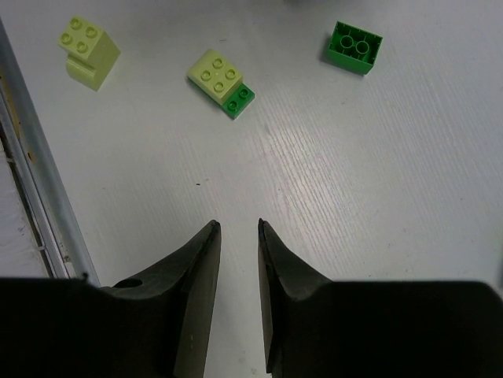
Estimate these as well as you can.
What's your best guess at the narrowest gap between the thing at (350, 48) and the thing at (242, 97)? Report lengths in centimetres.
8

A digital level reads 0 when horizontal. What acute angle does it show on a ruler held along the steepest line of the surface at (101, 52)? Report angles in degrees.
90

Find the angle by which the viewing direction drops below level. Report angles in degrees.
85

